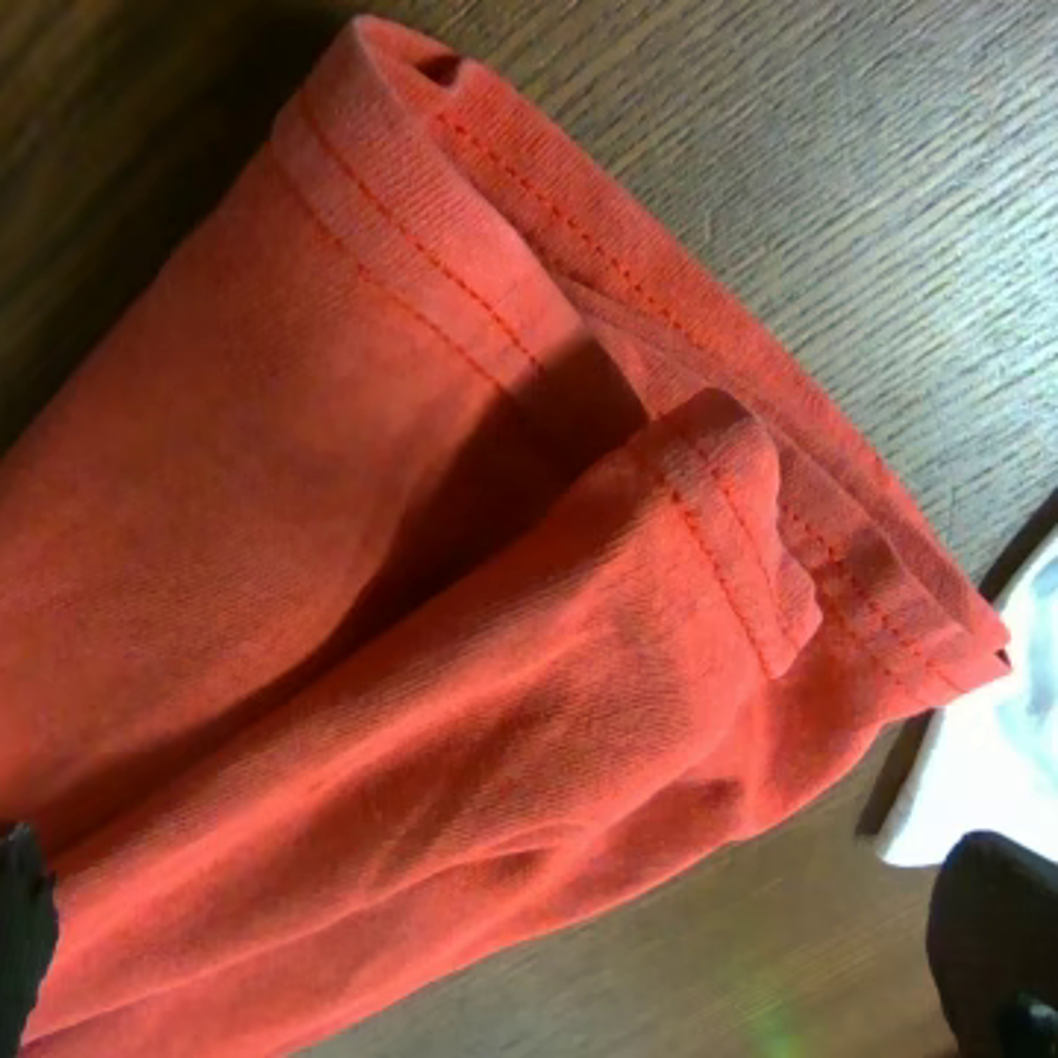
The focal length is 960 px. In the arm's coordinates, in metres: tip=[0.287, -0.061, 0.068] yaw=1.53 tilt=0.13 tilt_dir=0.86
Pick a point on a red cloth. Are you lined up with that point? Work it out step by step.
Red cloth: pixel (436, 592)
Where the gripper would land: (456, 594)
Gap right in the image ≈ -0.003 m
Gap up in the image ≈ -0.004 m
Image right, in the arm's axes = (cos(yaw), sin(yaw)) = (cos(1.53), sin(1.53)) = (0.041, 0.999)
Image up, in the arm's axes = (-sin(yaw), cos(yaw)) = (-0.999, 0.041)
Move = gap right × image right + gap up × image up = -0.003 × (0.041, 0.999) + (-0.004) × (-0.999, 0.041) = (0.004, -0.003) m
New position = tip + move = (0.287, -0.061) + (0.004, -0.003) = (0.291, -0.064) m
Length of the move = √(0.004² + (-0.003)²) = 0.005 m
Lined up (within 0.02 m)? 0.005 < 0.02, so yes
